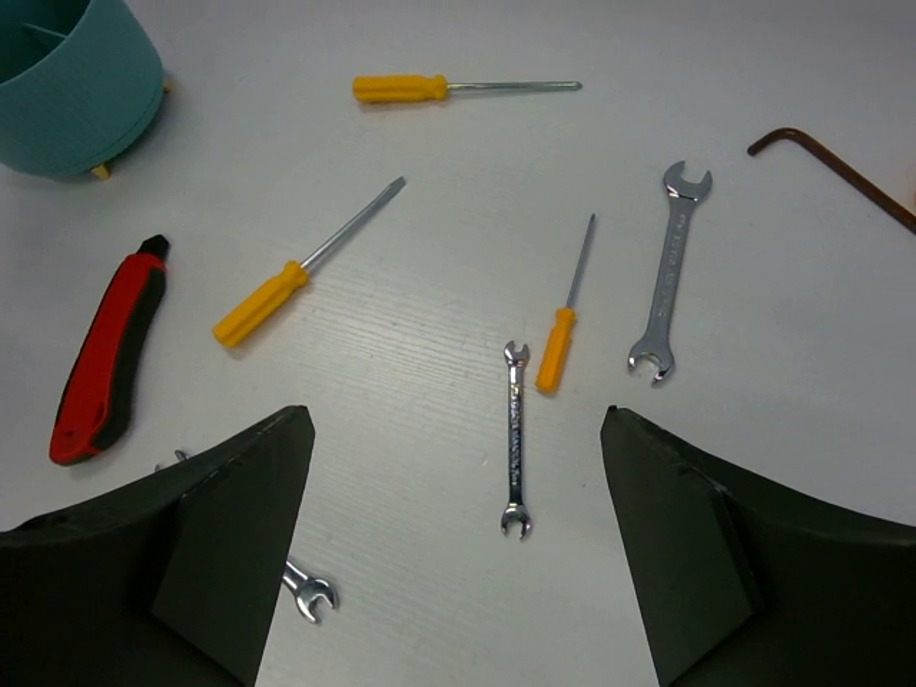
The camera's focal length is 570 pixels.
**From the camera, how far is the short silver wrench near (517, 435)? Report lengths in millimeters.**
Around 307 mm.

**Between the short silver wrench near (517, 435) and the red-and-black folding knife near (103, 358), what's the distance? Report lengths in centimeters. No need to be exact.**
Around 25 cm.

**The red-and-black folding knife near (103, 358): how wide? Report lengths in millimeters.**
Around 34 mm.

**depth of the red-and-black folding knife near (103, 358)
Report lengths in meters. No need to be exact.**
Around 0.34 m.

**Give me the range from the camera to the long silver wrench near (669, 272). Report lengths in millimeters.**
Around 330 mm.

